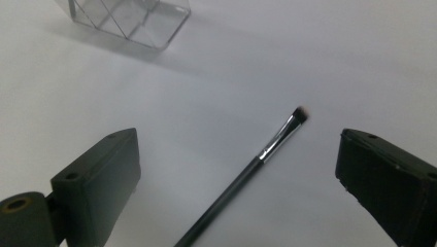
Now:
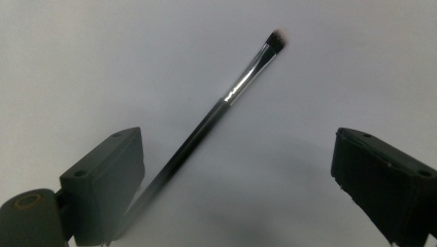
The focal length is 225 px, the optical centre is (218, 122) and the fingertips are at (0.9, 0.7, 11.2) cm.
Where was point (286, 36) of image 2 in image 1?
[307, 111]
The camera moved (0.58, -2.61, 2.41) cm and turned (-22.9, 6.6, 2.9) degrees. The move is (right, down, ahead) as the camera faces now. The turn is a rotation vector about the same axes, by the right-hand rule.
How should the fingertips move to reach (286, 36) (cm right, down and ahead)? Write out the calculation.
In image 1: (307, 111)
Lens distortion: small
Corrected for the turn = (307, 111) rotated by (22.9, -6.6, -2.9) degrees = (283, 12)
Disparity in y = 12 - 36 = -24 px
Pixels from centre = 12 - 122 = -110 px
Depth = (focal length × move down - pixels from centre × move ahead) / disparity = (225 × (-2.61) - (-110) × 2.41) / (-24) = (-587.25 - (-265.1)) / (-24) = -322.15 / (-24) = 13.4 cm
Right of the camera = (x - centre x) × depth / focal length = (286 - 218) × 13.4 / 225 = 4.0 cm
Down from the camera = (y - centre y) × depth / focal length = (36 - 122) × 13.4 / 225 = -5.1 cm
From the fingertips = (right, down, depth) - fingertips = (4.0, -5.1, 13.4) - (0.9, 0.7, 11.2) = (3.1, -5.8, 2.2) cm
Is that point where the fingertips would close? no
